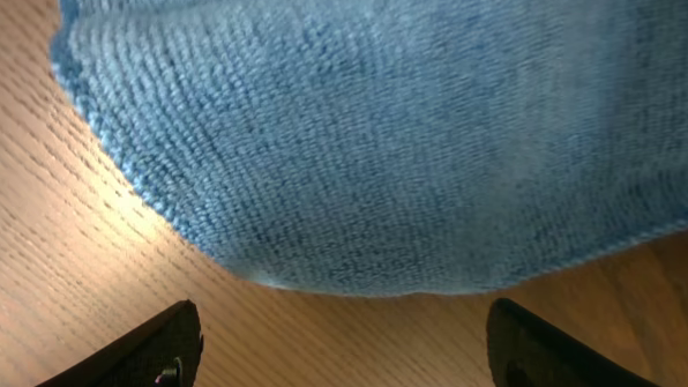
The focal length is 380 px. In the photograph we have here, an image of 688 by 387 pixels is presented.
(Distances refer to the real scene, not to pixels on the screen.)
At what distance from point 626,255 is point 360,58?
0.10m

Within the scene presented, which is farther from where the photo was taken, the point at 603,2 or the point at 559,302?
the point at 559,302

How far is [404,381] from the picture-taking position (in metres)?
0.14

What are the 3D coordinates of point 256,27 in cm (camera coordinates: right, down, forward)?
(-2.1, -4.1, 9.1)

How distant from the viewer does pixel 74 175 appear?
0.11 meters

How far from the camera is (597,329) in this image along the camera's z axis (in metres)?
0.12

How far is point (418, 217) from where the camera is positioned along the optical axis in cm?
11.1

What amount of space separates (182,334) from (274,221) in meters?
0.04

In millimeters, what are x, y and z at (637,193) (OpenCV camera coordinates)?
(82, 0, 105)

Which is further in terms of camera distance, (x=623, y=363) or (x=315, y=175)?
(x=623, y=363)

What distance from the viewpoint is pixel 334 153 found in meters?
0.10

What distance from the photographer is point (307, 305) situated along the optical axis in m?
0.13

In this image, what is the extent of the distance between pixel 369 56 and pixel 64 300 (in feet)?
0.44

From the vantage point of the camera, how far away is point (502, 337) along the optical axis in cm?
8.8

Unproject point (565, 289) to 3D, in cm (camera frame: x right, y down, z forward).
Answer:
(7.0, 3.0, 11.9)

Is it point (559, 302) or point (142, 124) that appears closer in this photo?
point (142, 124)

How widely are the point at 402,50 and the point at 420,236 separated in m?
0.05

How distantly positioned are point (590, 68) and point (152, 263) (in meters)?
0.14

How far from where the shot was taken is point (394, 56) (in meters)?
0.10

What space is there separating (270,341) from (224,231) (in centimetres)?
4.7

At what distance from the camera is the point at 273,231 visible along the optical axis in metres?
0.11
